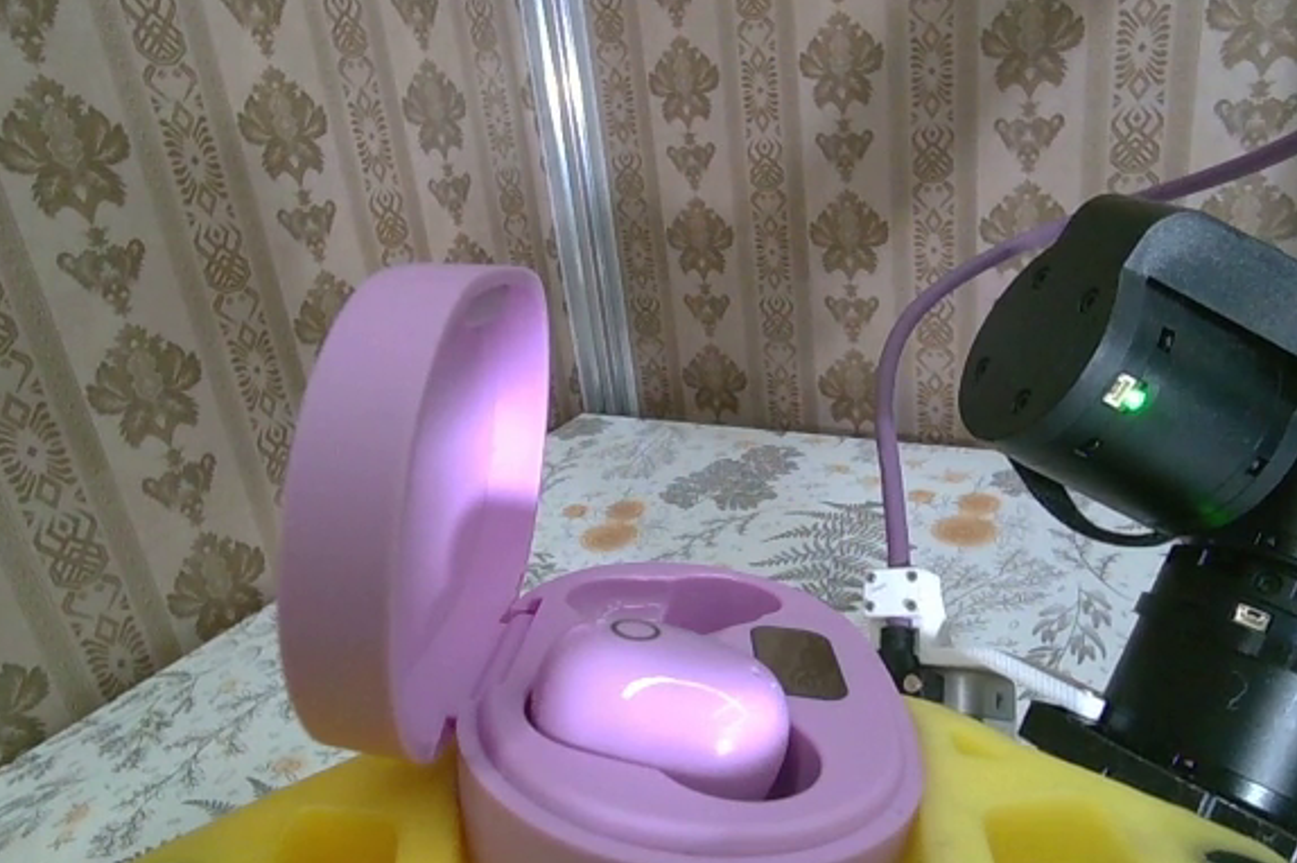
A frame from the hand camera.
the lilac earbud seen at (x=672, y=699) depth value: 7.7 centimeters
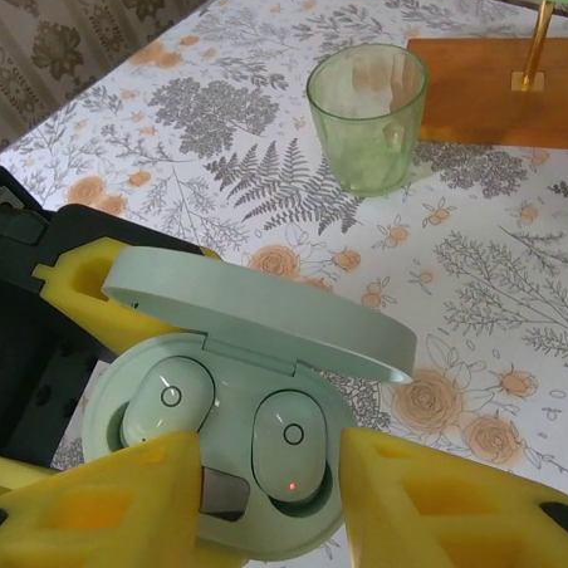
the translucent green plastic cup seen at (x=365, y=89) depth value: 37.8 centimeters
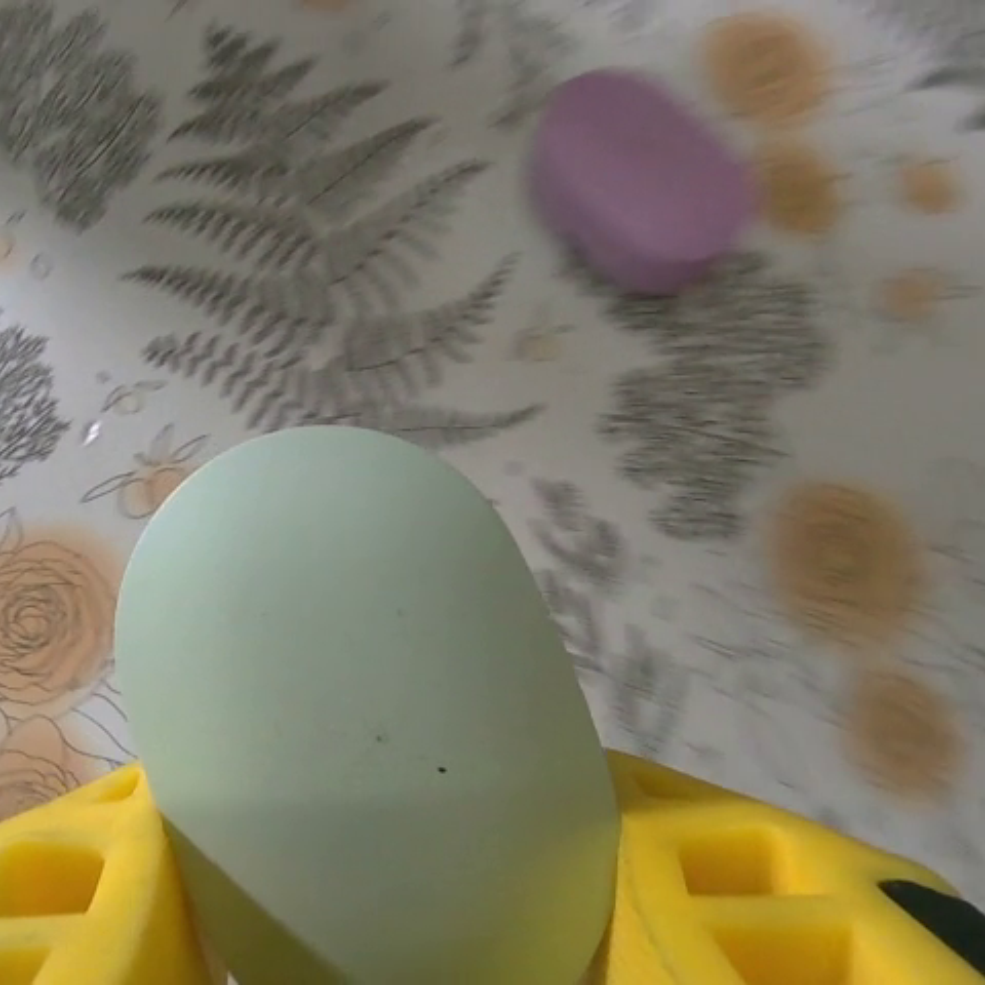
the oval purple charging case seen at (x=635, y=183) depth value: 19.3 centimeters
